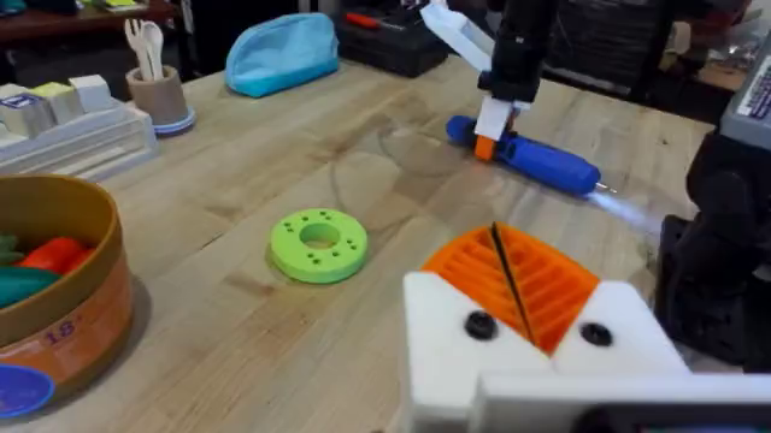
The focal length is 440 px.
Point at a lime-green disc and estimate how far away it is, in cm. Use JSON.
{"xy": [319, 235], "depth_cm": 42.4}
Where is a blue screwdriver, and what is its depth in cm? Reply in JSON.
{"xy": [545, 162], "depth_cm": 53.6}
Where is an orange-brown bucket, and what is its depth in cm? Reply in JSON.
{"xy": [65, 328], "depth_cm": 24.7}
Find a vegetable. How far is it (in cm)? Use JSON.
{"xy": [57, 253], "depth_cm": 29.8}
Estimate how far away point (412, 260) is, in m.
0.42
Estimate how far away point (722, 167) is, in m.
0.34
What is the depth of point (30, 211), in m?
0.31
